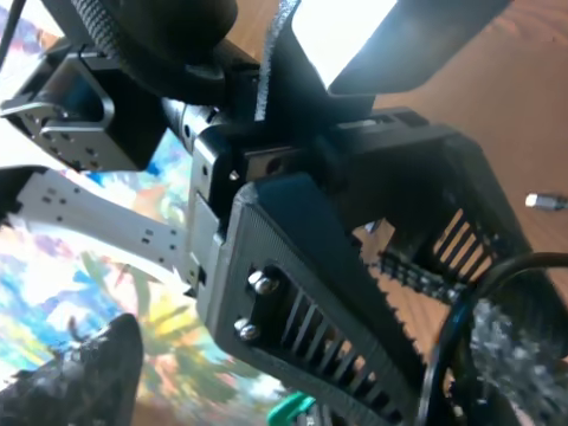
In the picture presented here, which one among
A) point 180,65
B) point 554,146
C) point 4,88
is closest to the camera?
point 180,65

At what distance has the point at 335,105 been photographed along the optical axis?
130 millimetres

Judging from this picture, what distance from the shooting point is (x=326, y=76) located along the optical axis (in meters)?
0.10

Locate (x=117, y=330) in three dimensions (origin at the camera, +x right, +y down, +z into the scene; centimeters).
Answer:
(-3.6, 2.5, 8.2)

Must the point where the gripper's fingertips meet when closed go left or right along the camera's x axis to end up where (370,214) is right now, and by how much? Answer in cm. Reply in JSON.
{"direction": "right", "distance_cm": 3.3}

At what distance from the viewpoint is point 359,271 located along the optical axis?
0.10 meters

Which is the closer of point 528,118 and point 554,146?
point 554,146

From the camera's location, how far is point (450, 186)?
137mm

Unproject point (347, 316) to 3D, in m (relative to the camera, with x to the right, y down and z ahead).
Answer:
(0.015, 0.025, 0.091)

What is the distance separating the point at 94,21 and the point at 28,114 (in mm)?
85

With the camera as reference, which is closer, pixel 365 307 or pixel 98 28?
pixel 365 307

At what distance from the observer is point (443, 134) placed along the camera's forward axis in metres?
0.14

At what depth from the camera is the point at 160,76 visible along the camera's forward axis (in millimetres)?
142

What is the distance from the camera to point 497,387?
70mm

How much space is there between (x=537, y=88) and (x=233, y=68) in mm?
322

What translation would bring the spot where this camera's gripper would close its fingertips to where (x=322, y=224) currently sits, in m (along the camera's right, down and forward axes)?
(0.010, -0.032, 0.004)

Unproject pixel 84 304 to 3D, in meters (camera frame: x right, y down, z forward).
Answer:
(-0.590, 0.272, 1.132)

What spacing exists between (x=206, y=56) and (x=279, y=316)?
107 mm

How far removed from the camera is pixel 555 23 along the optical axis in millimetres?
365

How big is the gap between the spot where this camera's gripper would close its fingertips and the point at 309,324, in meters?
0.01

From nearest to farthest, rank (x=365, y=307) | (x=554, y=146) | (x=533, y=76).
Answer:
(x=365, y=307) < (x=554, y=146) < (x=533, y=76)

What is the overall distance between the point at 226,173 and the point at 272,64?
34mm

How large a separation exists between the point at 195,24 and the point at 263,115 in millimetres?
52

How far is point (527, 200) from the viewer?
0.997 feet

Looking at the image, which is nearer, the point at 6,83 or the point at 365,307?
the point at 365,307

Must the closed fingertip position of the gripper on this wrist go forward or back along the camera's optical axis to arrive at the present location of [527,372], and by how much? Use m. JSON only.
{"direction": "back", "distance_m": 0.030}

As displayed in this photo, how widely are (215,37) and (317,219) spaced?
96mm
